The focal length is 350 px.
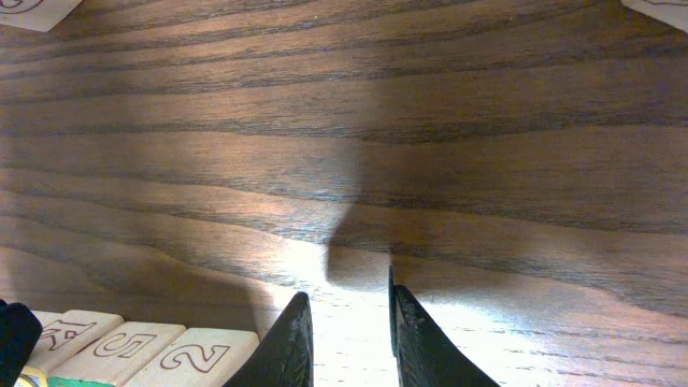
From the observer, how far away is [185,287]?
0.125 meters

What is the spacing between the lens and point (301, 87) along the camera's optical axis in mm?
98

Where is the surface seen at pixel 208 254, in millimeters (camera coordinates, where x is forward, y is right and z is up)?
(119, -45, -21)

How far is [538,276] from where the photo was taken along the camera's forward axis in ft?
0.299

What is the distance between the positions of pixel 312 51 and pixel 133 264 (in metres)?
0.102

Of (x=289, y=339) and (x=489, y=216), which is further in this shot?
(x=489, y=216)

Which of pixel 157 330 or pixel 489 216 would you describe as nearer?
pixel 489 216

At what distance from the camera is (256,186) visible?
0.108 meters

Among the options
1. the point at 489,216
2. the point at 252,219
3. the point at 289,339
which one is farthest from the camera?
the point at 252,219

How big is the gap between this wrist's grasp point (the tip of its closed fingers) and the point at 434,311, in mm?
28

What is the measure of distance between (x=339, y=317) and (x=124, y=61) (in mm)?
108

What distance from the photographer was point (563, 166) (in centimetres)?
8.4

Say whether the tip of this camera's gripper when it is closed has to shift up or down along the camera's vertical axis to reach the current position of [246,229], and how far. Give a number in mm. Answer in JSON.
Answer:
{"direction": "up", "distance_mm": 23}

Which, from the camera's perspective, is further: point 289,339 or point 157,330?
point 157,330

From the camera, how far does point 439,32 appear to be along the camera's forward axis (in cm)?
8.5

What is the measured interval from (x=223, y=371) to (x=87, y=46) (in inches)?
4.47

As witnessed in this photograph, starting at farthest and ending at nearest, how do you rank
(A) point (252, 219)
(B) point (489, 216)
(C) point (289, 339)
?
(A) point (252, 219) → (B) point (489, 216) → (C) point (289, 339)

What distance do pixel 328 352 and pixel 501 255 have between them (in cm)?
6.3

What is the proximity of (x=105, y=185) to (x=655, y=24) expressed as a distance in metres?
0.164

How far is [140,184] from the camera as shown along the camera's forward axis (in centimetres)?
12.1

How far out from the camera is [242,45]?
0.327 ft

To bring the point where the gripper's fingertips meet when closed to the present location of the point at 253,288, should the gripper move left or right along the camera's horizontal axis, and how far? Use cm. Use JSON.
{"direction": "left", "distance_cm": 2.9}

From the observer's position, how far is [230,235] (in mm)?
115

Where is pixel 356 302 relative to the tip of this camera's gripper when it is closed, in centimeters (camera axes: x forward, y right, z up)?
(1.3, 0.5, 0.1)

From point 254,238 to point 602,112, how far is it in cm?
10.0

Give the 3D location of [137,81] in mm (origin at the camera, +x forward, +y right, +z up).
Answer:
(112, -66, 36)

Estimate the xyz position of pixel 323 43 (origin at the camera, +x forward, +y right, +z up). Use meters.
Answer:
(0.093, -0.005, 0.040)
